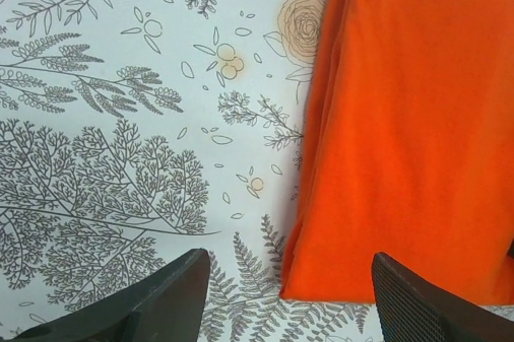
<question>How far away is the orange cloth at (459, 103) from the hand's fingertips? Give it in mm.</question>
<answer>158mm</answer>
